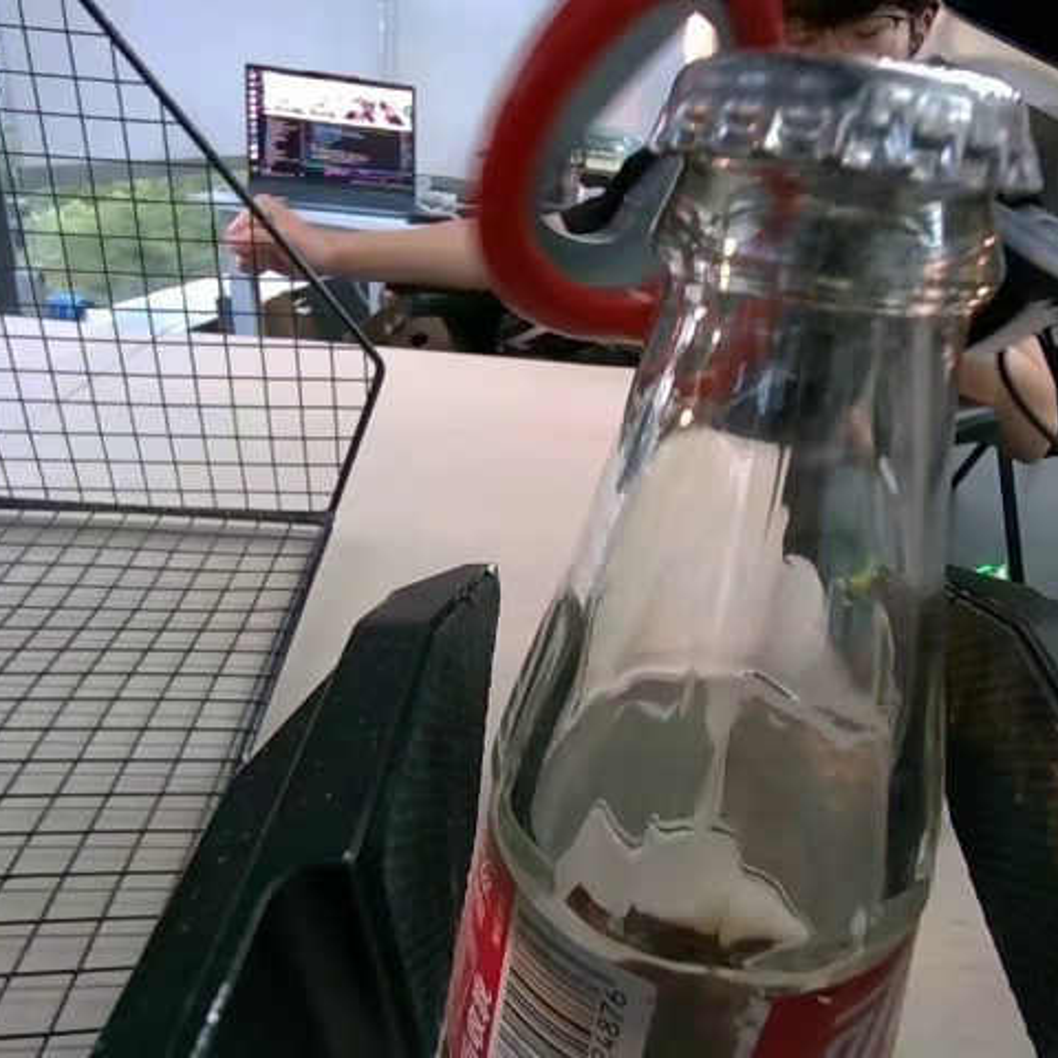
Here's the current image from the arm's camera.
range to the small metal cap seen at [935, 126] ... 67 millimetres
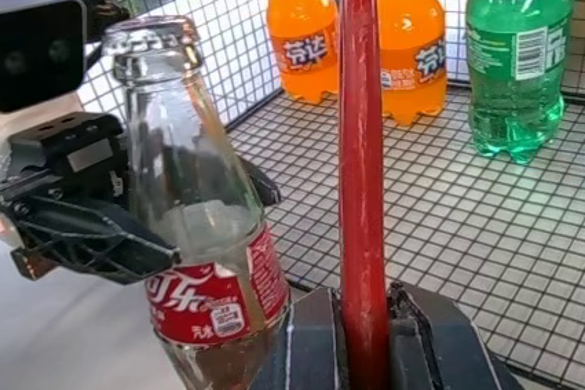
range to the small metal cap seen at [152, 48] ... 169 millimetres
